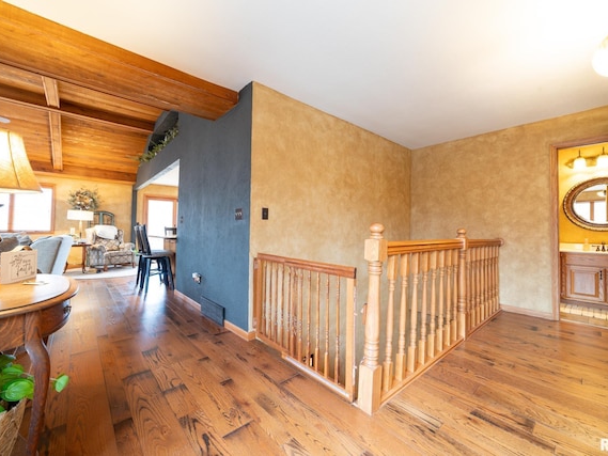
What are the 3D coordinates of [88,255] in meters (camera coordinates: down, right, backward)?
(0.63, -4.93, -6.27)

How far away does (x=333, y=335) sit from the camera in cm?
331

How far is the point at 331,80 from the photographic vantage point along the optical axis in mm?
2514

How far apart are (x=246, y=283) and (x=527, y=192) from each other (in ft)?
11.8

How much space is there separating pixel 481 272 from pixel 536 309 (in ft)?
3.45

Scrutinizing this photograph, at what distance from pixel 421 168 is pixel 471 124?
110 cm

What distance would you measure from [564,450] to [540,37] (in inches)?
99.7

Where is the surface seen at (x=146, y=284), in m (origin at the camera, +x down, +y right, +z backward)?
(0.89, -2.47, -4.29)

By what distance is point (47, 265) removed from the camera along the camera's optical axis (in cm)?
301

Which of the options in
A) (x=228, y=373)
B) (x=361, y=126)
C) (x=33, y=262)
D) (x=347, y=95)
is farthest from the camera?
(x=361, y=126)

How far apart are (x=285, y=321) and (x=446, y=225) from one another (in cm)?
309

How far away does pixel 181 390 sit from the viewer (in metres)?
1.73

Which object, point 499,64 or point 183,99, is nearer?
point 499,64

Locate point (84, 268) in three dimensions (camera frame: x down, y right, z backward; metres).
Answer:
(0.92, -4.95, -6.21)

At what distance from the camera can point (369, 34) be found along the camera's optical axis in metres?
1.91

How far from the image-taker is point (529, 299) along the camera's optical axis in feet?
10.7

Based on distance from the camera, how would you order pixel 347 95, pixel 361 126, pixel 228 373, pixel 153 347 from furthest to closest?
pixel 361 126 > pixel 347 95 > pixel 153 347 > pixel 228 373

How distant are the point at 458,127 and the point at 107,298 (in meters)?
5.45

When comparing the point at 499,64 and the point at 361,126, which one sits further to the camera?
the point at 361,126

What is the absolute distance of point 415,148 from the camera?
448 centimetres

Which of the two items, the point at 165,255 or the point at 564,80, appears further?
the point at 165,255

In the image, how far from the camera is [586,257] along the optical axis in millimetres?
3534

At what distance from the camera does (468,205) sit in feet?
12.5
